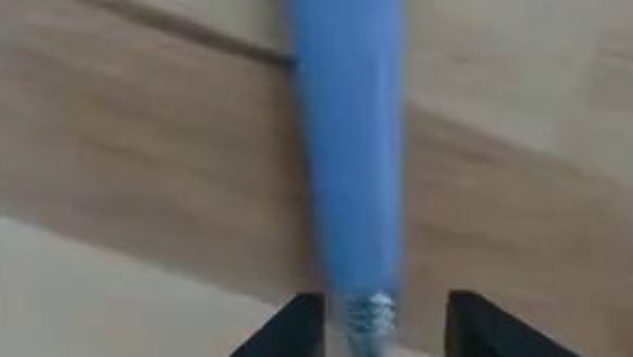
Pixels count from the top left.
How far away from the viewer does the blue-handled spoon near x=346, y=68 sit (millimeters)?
Maybe 119 mm.

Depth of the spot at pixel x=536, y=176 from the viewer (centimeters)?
It's about 14.1 cm away.

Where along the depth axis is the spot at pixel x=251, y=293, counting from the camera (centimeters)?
Maybe 15.1 cm.

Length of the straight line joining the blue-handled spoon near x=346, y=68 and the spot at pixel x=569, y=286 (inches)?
About 2.8 in, straight-line.

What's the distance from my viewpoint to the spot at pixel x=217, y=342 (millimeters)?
Its depth is about 156 mm.

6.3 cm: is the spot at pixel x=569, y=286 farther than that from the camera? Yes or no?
yes

